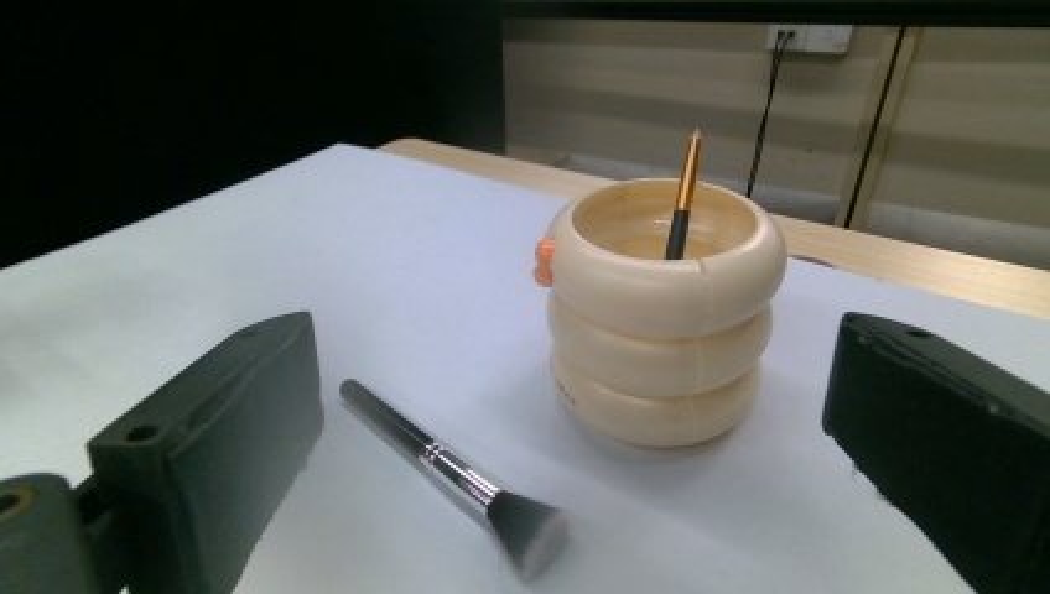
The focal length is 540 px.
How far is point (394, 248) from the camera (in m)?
0.432
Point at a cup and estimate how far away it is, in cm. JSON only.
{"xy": [662, 330], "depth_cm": 20.5}
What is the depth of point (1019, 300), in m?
0.345
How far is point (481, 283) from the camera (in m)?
0.380
